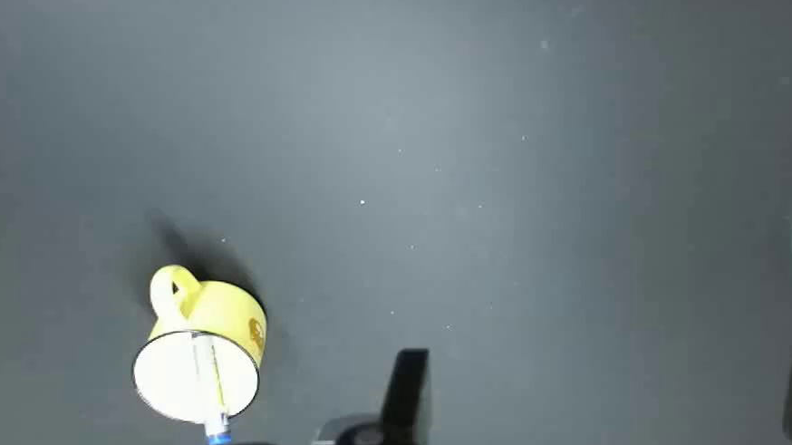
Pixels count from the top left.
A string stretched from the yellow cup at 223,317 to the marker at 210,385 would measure 0.06 metres.
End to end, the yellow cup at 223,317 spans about 0.12 metres.
